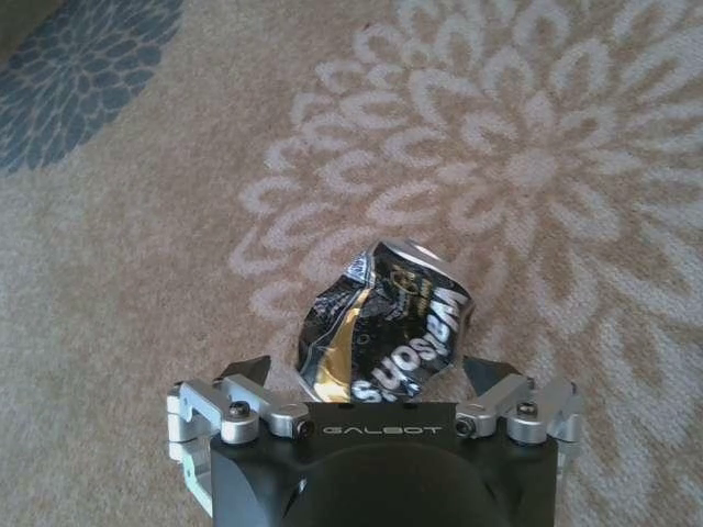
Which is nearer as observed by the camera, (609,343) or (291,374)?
(609,343)

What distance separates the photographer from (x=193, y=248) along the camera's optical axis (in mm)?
360

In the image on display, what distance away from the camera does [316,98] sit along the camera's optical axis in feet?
1.23

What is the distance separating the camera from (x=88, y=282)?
392 millimetres

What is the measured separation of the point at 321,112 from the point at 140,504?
1.069 feet

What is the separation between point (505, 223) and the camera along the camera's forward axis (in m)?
0.27

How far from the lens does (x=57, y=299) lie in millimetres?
400

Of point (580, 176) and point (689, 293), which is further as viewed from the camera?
point (580, 176)

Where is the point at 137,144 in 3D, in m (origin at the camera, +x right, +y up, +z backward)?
(-0.216, 0.127, -0.445)

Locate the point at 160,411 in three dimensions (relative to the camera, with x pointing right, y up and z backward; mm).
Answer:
(-135, -106, -311)

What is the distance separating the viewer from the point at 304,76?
0.39 meters

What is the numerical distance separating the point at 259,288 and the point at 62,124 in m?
0.39

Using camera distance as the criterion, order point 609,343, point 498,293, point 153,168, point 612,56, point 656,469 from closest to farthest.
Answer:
point 656,469 → point 609,343 → point 498,293 → point 612,56 → point 153,168

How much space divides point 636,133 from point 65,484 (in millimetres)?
461

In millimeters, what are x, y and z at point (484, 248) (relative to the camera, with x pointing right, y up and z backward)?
(87, 11, -268)

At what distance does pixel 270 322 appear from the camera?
0.31 metres

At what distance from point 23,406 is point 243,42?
40.0 centimetres

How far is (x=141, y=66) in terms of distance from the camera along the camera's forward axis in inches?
19.76

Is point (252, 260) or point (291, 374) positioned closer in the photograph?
point (291, 374)

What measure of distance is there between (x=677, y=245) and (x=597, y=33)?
0.546 feet

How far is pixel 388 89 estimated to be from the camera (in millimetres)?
348

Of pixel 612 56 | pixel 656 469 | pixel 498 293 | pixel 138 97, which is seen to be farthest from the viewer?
pixel 138 97

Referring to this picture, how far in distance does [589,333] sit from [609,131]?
0.13 meters
